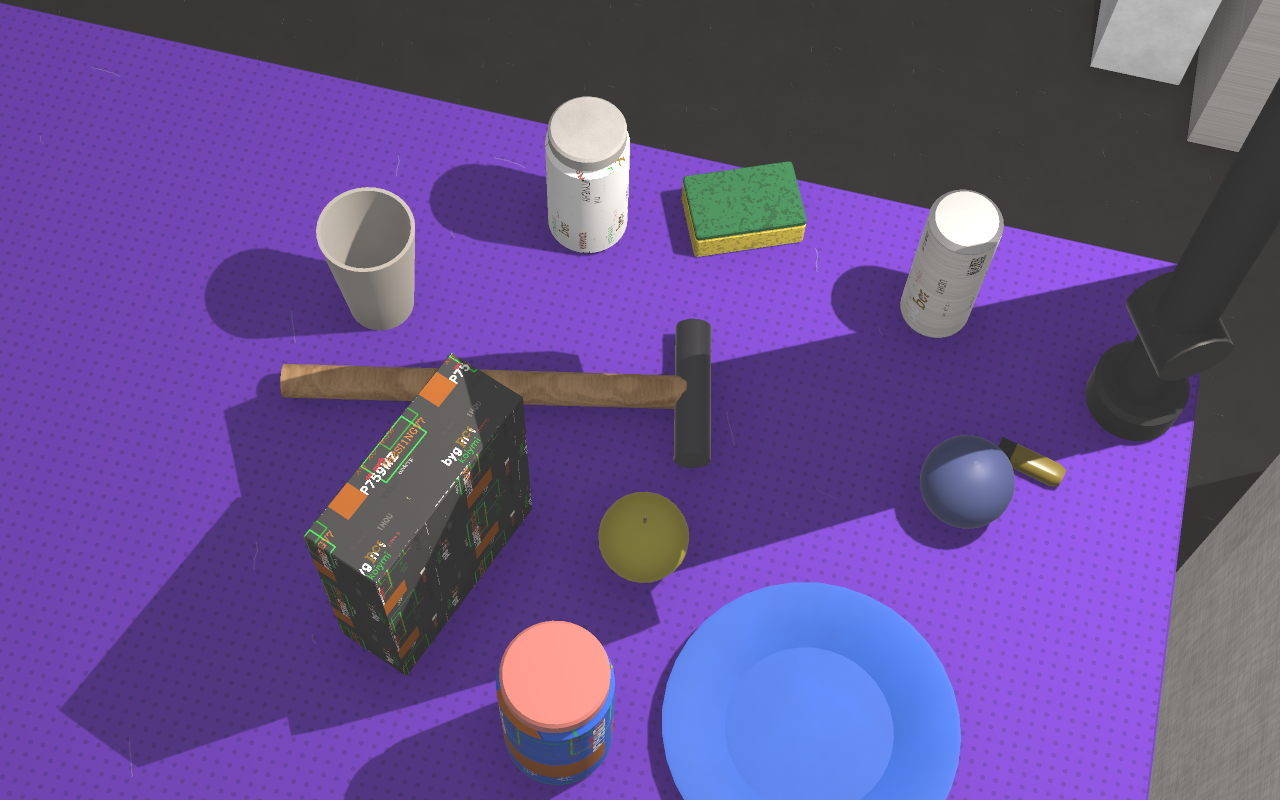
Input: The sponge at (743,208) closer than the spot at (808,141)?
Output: Yes
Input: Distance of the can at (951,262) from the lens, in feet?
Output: The camera is 4.1 ft from the can at (951,262).
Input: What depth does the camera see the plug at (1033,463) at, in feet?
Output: It's about 4.2 ft away.
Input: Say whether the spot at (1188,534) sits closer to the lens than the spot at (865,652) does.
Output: No
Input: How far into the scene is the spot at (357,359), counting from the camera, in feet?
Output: Looks like 4.4 ft.
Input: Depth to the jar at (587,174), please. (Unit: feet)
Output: Around 4.2 ft.
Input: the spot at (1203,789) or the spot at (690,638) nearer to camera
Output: The spot at (690,638) is the nearer one.
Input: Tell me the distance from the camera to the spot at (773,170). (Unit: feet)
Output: I'd estimate 4.5 ft.
